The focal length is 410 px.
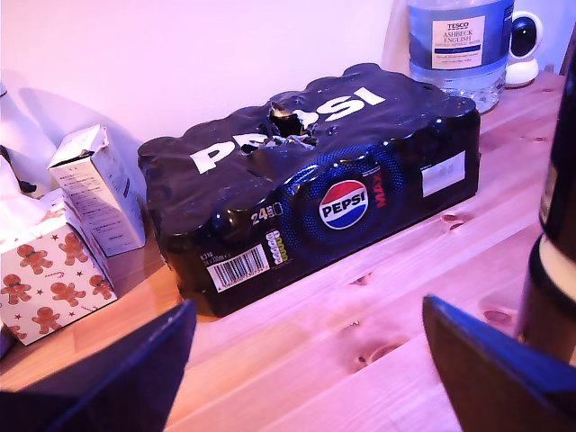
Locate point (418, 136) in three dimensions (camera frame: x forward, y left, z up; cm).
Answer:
(44.7, -13.7, 9.3)

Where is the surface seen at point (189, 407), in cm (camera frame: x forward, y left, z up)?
(37.4, 9.6, -17.0)

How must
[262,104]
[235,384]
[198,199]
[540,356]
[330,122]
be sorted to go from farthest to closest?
[262,104], [330,122], [198,199], [235,384], [540,356]

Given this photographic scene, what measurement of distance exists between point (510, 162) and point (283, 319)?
38.2cm

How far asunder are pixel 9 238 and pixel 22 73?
0.708 ft

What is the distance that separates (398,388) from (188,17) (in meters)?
0.51

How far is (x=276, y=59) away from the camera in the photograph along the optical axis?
61.8cm

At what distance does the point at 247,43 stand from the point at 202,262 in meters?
0.35

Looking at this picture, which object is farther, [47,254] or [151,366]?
[47,254]

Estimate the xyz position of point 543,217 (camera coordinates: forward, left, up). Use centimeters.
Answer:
(15.5, -9.5, 0.1)

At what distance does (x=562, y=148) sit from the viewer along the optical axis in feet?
0.43

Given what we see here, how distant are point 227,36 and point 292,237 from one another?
0.32 m

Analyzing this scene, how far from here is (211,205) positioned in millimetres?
408

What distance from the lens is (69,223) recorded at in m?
0.44

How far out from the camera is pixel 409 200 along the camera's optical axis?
0.48 meters

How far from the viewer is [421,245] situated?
0.47 meters

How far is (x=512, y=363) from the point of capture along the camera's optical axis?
87mm

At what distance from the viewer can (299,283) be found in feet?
1.53

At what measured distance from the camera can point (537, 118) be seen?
634 mm

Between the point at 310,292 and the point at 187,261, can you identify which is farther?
the point at 310,292

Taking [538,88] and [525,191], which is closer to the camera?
[525,191]

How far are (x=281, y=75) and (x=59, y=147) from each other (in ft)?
1.08

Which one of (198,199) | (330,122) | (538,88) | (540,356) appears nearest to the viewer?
(540,356)
